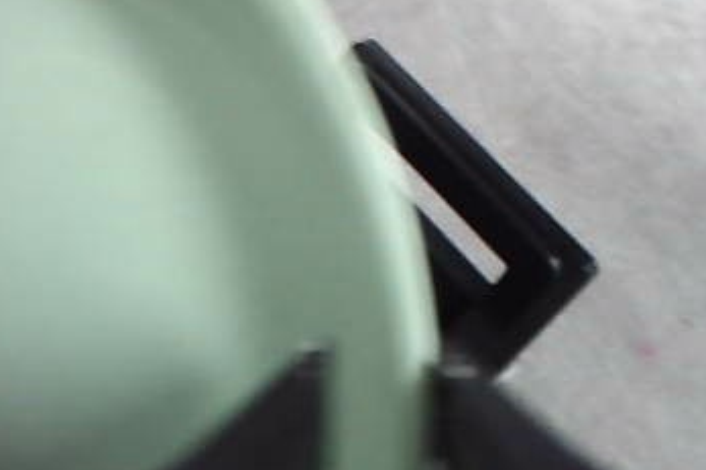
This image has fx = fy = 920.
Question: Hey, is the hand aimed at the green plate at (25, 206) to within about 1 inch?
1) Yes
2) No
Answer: 2

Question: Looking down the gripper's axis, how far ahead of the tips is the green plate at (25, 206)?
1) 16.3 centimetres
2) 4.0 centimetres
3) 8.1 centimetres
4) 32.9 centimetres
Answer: 2

